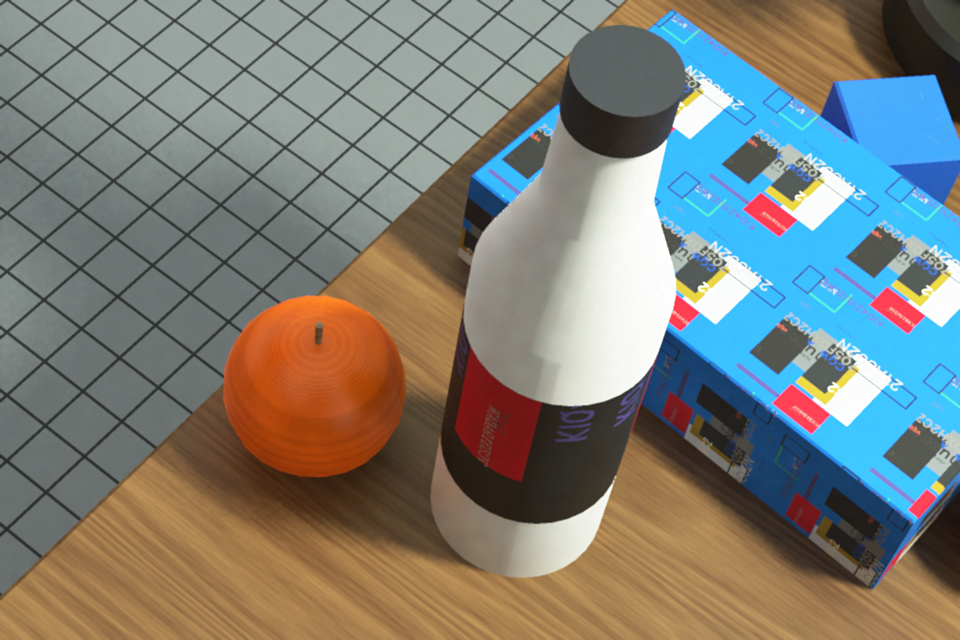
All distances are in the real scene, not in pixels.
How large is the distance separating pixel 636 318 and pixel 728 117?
7.60 inches

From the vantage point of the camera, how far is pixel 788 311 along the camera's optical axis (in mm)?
695

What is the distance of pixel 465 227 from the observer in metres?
0.74

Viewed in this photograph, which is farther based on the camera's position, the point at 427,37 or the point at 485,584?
the point at 427,37

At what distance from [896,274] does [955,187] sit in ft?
0.35

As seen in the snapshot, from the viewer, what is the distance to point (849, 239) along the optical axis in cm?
71.5

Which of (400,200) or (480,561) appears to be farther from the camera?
(400,200)

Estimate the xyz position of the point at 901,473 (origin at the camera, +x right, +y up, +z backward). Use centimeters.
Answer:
(13.9, -5.1, -66.5)

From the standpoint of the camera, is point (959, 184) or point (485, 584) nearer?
point (485, 584)

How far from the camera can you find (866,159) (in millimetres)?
736

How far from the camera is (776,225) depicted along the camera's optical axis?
2.346 ft

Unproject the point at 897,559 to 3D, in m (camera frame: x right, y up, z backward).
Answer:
(0.144, -0.083, -0.698)

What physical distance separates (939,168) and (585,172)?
0.28m

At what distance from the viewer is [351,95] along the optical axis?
1586 millimetres

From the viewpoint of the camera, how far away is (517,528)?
0.66 m

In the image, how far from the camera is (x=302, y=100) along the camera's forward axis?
1.58 metres

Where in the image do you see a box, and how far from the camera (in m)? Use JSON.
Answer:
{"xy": [793, 307], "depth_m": 0.696}

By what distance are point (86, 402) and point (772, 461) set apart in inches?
31.96
